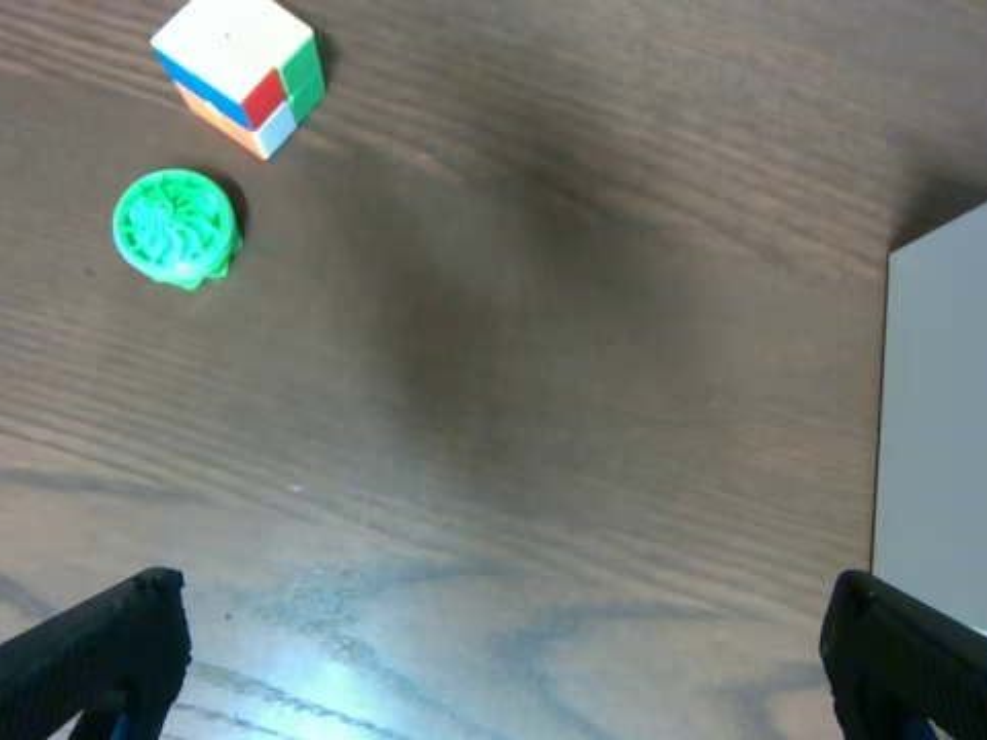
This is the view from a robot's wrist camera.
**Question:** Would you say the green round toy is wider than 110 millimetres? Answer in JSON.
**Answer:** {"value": false}

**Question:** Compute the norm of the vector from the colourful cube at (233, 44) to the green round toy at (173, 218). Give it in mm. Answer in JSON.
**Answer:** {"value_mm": 81}

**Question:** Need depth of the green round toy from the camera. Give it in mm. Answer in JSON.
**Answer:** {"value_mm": 300}

